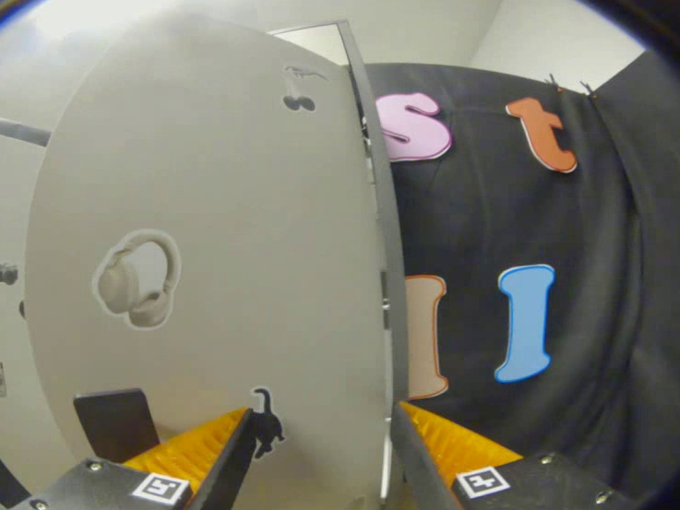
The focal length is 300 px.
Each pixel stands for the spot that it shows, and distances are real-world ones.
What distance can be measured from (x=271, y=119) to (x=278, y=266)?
0.13 m

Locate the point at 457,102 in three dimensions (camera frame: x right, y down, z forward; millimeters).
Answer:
(320, -472, 658)

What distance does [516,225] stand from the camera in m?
0.61

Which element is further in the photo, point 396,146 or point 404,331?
point 396,146

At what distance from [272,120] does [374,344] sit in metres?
0.23

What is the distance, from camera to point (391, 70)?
2.256 ft

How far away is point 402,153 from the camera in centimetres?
64.1

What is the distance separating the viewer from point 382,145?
0.929 ft

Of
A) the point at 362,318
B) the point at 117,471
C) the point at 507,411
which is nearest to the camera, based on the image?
the point at 117,471

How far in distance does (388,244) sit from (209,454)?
0.23 meters

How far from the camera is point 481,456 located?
0.08 m

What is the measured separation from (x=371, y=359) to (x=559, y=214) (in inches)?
26.59

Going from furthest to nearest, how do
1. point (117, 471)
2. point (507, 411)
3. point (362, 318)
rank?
point (507, 411) > point (362, 318) > point (117, 471)

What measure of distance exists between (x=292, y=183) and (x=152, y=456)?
205 millimetres

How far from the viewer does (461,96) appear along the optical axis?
0.66m

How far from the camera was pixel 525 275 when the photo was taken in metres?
0.59

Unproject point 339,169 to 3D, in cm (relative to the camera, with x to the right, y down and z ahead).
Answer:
(0.0, -8.4, 24.6)

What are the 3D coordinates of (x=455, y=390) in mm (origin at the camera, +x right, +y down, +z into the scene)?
(282, 354, 595)

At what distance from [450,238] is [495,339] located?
0.28 meters

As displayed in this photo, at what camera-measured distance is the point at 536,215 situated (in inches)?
23.69

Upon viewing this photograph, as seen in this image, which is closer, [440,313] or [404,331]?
[404,331]

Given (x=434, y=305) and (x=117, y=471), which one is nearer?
(x=117, y=471)

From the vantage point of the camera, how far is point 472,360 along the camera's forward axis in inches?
23.49
